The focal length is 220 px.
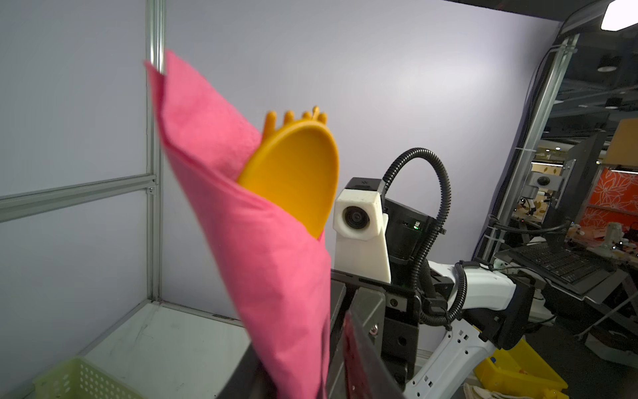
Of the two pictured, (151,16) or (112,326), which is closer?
(151,16)

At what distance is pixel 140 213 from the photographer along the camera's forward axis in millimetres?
682

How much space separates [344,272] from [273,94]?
1.805 ft

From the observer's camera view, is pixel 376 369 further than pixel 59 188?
No

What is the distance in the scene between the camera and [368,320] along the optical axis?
0.504ft

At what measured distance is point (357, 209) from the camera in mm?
175

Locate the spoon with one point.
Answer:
(293,173)

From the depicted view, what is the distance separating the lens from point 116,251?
62.6cm

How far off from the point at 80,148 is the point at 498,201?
1034mm

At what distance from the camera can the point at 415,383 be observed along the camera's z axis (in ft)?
1.427

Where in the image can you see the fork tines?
[289,118]

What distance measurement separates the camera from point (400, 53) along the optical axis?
0.574 metres

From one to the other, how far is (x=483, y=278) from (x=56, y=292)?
32.99 inches

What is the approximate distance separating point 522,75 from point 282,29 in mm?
616

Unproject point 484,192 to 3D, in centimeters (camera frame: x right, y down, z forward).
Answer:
(48.0, -1.2, 62.7)

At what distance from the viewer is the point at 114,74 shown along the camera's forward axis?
534 mm

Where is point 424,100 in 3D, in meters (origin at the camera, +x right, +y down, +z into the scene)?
(0.294, -0.237, 0.592)

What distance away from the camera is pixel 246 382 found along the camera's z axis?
0.060m

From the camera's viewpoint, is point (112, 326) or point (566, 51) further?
point (112, 326)
